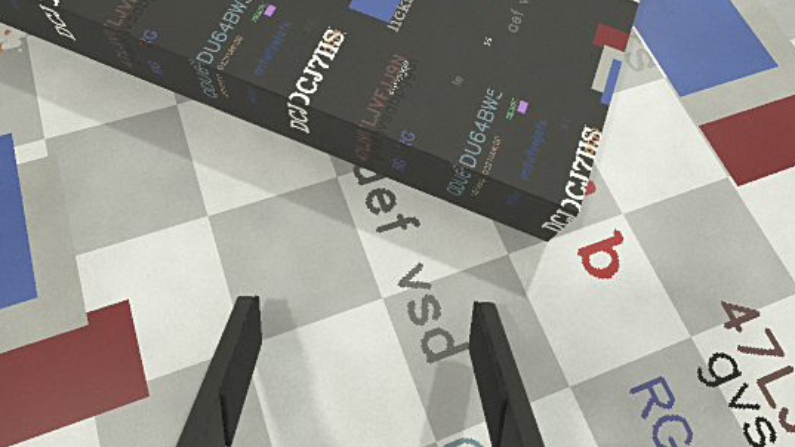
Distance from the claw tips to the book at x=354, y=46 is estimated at 9.0 cm.
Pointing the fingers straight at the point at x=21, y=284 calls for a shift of 10.8 cm left and 0.6 cm up.
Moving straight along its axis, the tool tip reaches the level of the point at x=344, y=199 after 3.9 cm.
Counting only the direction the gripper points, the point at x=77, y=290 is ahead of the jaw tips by 1.1 cm.
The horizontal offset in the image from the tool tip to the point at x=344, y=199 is 0.8 cm left.
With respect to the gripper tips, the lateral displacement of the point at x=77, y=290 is 9.1 cm left.
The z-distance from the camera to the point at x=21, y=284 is 17.3 cm.
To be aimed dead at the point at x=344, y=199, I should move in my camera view up.
